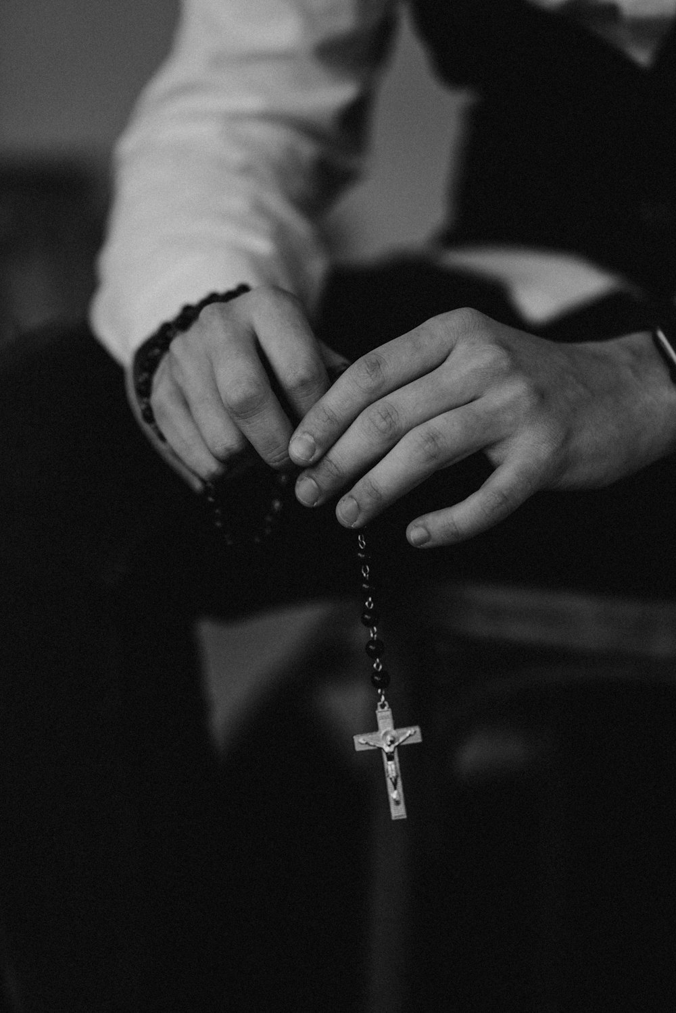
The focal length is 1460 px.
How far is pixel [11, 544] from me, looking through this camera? Around 64.5 cm
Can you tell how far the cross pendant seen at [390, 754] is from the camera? Around 57.1 cm
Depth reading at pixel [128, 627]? Around 65.0 cm
